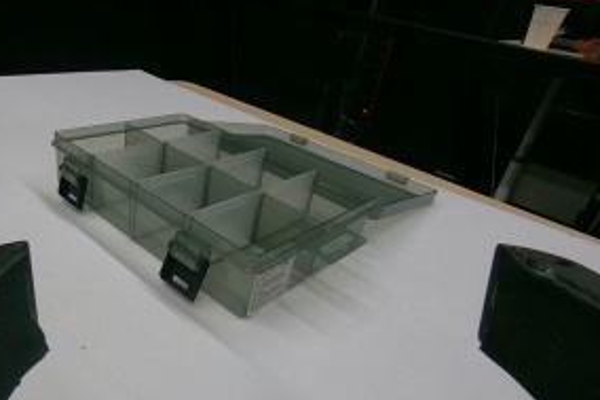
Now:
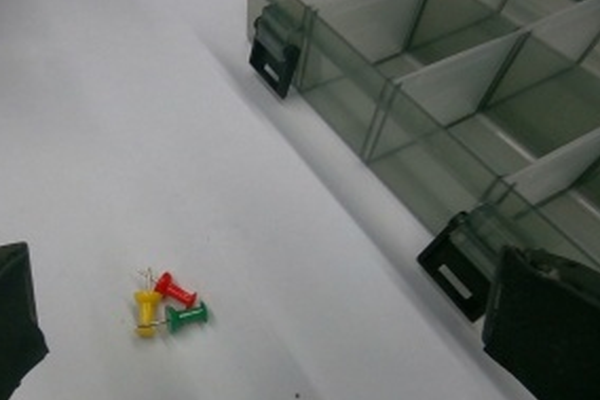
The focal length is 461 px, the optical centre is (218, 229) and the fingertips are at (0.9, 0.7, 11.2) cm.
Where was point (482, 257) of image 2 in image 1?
[186, 258]
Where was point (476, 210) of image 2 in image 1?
[178, 233]
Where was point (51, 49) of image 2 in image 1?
out of view
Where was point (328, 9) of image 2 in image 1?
[102, 155]
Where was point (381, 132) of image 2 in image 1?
[135, 213]
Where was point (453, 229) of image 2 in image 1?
[171, 250]
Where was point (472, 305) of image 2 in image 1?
[190, 292]
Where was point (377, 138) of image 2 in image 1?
[135, 220]
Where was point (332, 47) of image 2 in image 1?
[105, 173]
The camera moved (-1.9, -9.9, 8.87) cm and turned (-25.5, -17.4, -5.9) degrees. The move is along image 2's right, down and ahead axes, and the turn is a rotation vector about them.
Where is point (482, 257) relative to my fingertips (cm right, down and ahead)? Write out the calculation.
Match in image 1: (186, 258)
Lens distortion: small
Without the rotation = (186, 258) rotated by (25.5, 17.4, 5.9) degrees = (342, 44)
Disparity in y = 44 - 257 = -213 px
Pixels from centre = 44 - 229 = -185 px
Depth = (focal length * move down - pixels from centre * move ahead) / disparity = (461 * (-9.9) - (-185) * 8.87) / (-213) = (-4563.9 - (-1640.95)) / (-213) = -2922.95 / (-213) = 13.7 cm
Right of the camera = (x - centre x) * depth / focal length = (482 - 218) * 13.7 / 461 = 7.8 cm
Down from the camera = (y - centre y) * depth / focal length = (257 - 229) * 13.7 / 461 = 0.8 cm
From the fingertips = (right, down, depth) - fingertips = (7.8, 0.8, 13.7) - (0.9, 0.7, 11.2) = (6.9, 0.1, 2.5) cm
Between the fingers? no
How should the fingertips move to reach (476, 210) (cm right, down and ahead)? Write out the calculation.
Match in image 1: (178, 233)
Lens distortion: small
Without the rotation = (178, 233) rotated by (25.5, 17.4, 5.9) degrees = (337, 13)
Disparity in y = 13 - 210 = -197 px
Pixels from centre = 13 - 229 = -216 px
Depth = (focal length * move down - pixels from centre * move ahead) / disparity = (461 * (-9.9) - (-216) * 8.87) / (-197) = (-4563.9 - (-1915.92)) / (-197) = -2647.98 / (-197) = 13.4 cm
Right of the camera = (x - centre x) * depth / focal length = (476 - 218) * 13.4 / 461 = 7.5 cm
Down from the camera = (y - centre y) * depth / focal length = (210 - 229) * 13.4 / 461 = -0.6 cm
From the fingertips = (right, down, depth) - fingertips = (7.5, -0.6, 13.4) - (0.9, 0.7, 11.2) = (6.6, -1.3, 2.2) cm
Between the fingers? no
